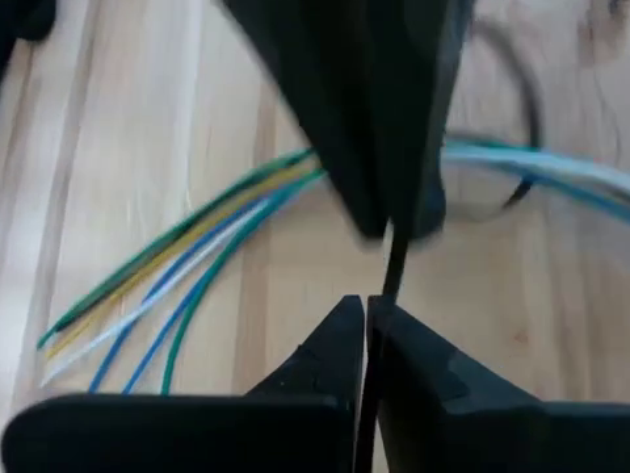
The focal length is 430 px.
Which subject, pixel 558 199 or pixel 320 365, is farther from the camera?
pixel 558 199

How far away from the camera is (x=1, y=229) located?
0.759 feet

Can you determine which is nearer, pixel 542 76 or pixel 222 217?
pixel 542 76

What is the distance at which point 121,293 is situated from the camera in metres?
0.188

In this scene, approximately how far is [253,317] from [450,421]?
0.114 m

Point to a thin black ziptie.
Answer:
(393, 268)

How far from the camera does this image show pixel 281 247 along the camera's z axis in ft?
0.537

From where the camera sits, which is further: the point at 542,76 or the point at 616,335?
the point at 542,76

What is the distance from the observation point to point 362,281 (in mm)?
148

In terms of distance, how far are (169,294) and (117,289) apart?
0.097 ft

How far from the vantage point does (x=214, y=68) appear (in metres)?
0.203

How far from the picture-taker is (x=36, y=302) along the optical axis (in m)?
0.206

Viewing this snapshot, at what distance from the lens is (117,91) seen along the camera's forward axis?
0.741ft

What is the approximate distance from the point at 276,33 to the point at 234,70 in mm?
134

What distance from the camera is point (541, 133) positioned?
0.138 metres

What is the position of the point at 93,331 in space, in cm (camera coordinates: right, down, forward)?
(-9.7, 4.2, 18.8)

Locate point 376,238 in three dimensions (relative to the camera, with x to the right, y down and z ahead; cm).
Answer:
(1.3, 0.0, 9.0)
